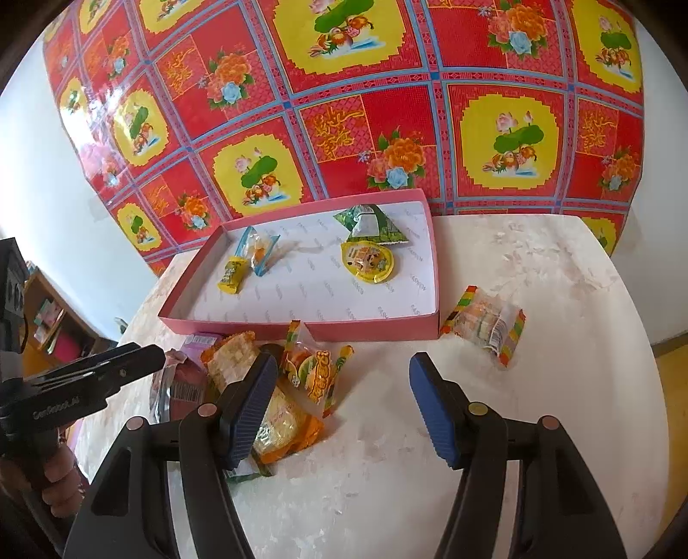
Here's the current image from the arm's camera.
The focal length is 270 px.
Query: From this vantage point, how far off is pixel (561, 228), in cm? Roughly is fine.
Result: About 21 centimetres.
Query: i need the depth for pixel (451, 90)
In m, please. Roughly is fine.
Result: I'd estimate 0.18 metres.
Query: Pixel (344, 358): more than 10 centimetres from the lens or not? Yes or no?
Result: yes
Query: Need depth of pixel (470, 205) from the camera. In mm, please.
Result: 269 millimetres or so.
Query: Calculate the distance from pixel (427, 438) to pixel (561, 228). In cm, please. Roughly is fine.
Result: Looks like 26 centimetres.
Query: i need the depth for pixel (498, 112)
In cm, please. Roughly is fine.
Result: I'd estimate 18 centimetres.
